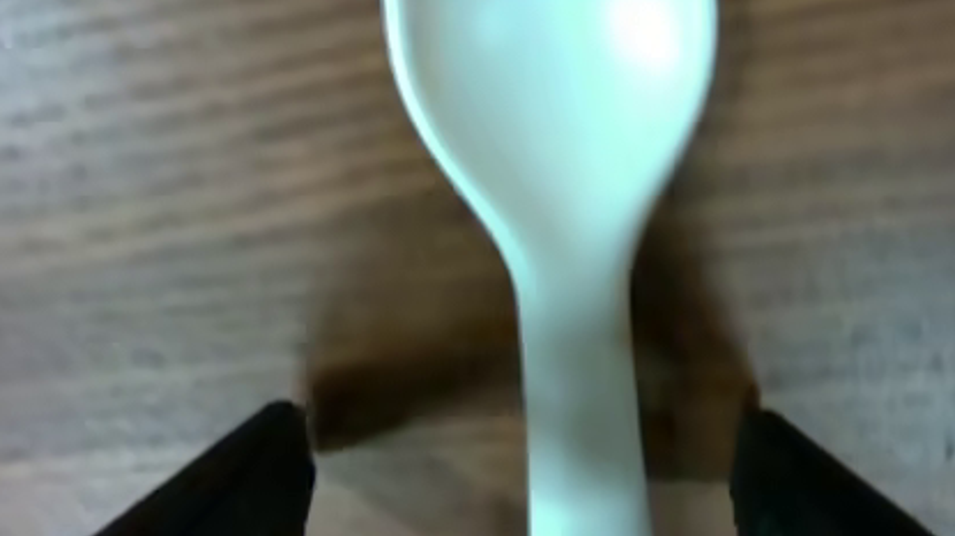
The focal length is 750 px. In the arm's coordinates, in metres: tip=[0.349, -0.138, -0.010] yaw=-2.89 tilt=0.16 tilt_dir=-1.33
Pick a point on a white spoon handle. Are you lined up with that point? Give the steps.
White spoon handle: at (585, 456)
Spot straight below the gripper: (518, 439)
Offset right in the picture ≈ 0.008 m
Offset up in the picture ≈ 0.002 m
Picture right, in the arm's axes = (cos(yaw), sin(yaw)) = (cos(-2.89), sin(-2.89)) = (-0.969, -0.249)
Picture up, in the arm's axes = (-sin(yaw), cos(yaw)) = (0.249, -0.969)
Move = offset right × picture right + offset up × picture up = 0.008 × (-0.969, -0.249) + 0.002 × (0.249, -0.969) = (-0.007, -0.004) m
Goal = tip + move = (0.349, -0.138) + (-0.007, -0.004) = (0.342, -0.142) m
Distance to move = √((-0.007)² + (-0.004)²) = 0.008 m
Lined up (within 0.02 m)? 0.008 < 0.02, so yes
